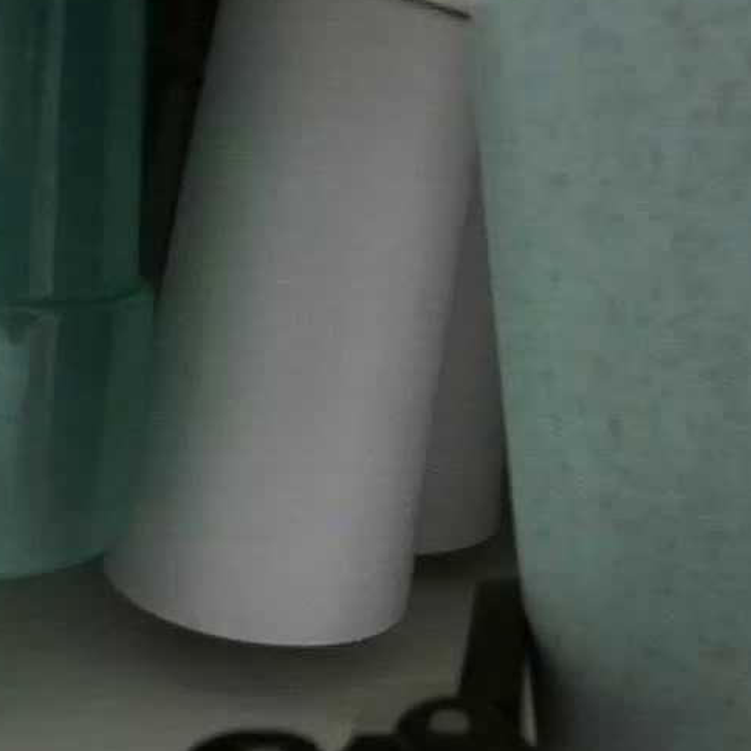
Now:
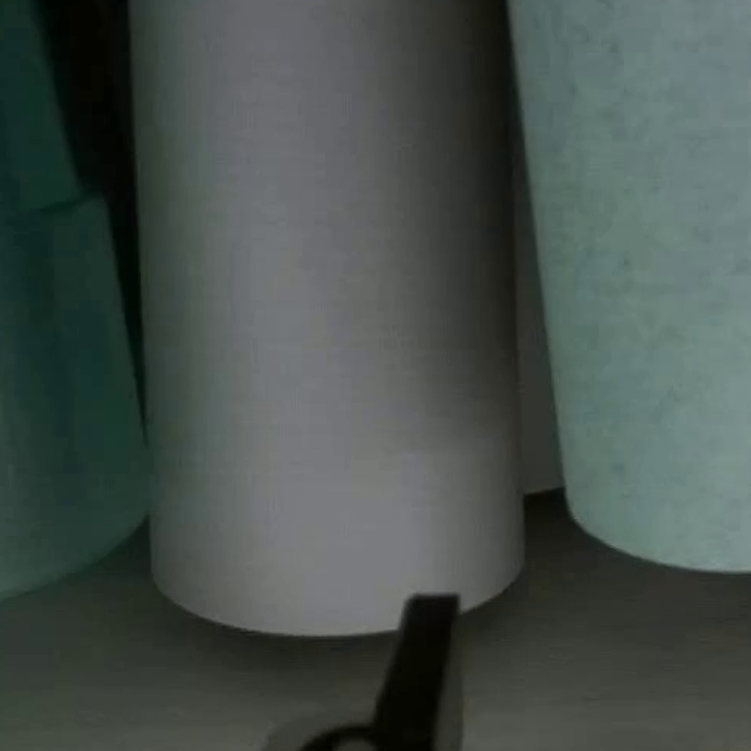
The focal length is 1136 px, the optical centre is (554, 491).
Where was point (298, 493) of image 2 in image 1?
[249, 530]
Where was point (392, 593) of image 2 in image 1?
[309, 616]
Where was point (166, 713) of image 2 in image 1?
[104, 688]
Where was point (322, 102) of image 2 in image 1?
[331, 247]
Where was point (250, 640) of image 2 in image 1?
[174, 640]
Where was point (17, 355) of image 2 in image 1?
[71, 394]
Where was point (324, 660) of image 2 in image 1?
[236, 665]
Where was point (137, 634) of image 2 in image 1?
[79, 621]
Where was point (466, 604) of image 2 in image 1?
[360, 638]
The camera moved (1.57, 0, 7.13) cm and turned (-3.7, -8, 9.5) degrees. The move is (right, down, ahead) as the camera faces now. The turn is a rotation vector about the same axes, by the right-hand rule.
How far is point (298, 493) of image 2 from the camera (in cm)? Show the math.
In image 1: (249, 530)
Lens distortion: small
Corrected for the turn = (249, 530) rotated by (3.7, 8, -9.5) degrees = (418, 492)
Shift in x = 418 - 298 = 120 px
Pixels from centre = 418 - 554 = -136 px
Depth = (focal length × move right - pixels from centre × move ahead) / shift = (1136 × 1.57 - (-136) × 7.13) / 120 = (1783.52 - (-969.68)) / 120 = 2753.2 / 120 = 22.9 cm
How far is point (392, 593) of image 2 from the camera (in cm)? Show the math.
In image 1: (309, 616)
Lens distortion: small
Corrected for the turn = (309, 616) rotated by (3.7, 8, -9.5) degrees = (489, 566)
Shift in x = 489 - 392 = 97 px
Pixels from centre = 489 - 554 = -65 px
Depth = (focal length × move right - pixels from centre × move ahead) / shift = (1136 × 1.57 - (-65) × 7.13) / 97 = (1783.52 - (-463.45)) / 97 = 2246.97 / 97 = 23.2 cm
